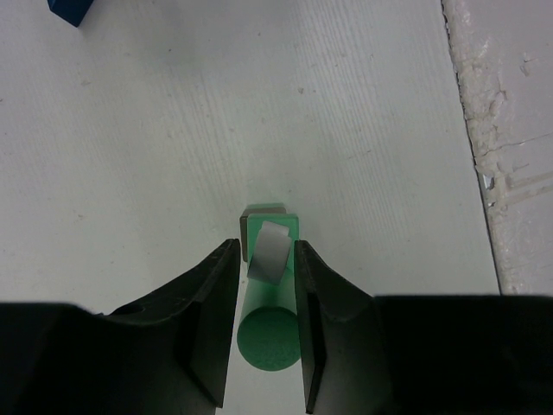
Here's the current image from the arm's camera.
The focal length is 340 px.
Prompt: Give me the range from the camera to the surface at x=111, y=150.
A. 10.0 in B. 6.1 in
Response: A.

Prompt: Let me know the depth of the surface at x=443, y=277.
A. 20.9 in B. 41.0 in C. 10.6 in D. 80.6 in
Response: C.

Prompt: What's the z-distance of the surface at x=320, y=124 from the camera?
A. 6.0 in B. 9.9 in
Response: B.

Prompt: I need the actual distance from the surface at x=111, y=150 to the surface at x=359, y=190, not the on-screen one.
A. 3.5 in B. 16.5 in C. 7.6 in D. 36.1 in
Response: C.

